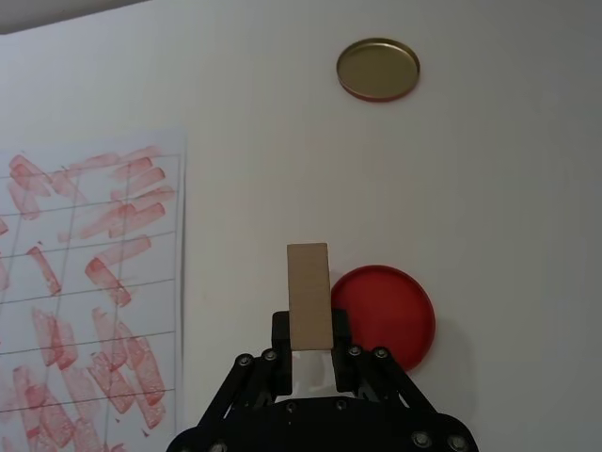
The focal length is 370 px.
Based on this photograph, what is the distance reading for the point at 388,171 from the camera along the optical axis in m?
0.262

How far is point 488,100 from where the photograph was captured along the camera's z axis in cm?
28.1

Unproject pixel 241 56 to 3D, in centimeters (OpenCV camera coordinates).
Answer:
(-5.1, -14.7, 31.9)

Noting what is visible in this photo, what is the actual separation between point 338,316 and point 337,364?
2.1 cm

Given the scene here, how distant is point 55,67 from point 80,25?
2.14 inches

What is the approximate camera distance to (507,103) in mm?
279

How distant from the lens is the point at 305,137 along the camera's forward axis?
27.9 cm

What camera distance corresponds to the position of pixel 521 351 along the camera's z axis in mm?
207

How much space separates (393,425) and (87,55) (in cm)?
38.0

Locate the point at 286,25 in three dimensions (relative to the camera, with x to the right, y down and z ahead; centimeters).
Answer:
(-1.2, -18.0, 33.0)

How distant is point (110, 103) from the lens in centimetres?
30.7

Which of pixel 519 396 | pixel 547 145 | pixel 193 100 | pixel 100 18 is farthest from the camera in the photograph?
pixel 100 18

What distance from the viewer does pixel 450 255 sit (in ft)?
0.766

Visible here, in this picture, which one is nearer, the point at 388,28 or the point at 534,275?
the point at 534,275

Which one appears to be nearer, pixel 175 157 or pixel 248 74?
pixel 175 157

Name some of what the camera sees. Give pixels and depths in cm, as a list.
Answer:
- gold lid (377, 68): 30.0 cm
- bare white table (489, 189): 25.0 cm
- stamp (310, 297): 16.0 cm

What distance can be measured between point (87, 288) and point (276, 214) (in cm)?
13.3

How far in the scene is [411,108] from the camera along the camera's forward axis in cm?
28.3
